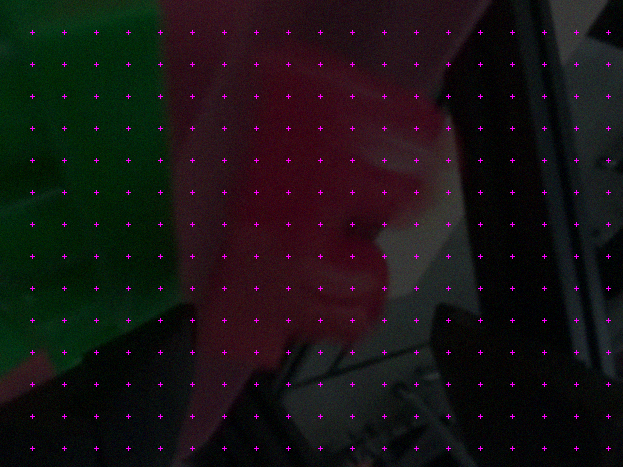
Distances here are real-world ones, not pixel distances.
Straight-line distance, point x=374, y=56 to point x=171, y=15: 5.7 cm.
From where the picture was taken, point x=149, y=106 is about 7.8 cm away.
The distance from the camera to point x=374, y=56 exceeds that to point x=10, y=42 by 6.6 cm.
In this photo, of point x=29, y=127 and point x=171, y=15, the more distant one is point x=171, y=15.
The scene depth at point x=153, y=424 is 7.5 cm.
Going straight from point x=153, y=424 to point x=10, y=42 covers 6.2 cm.
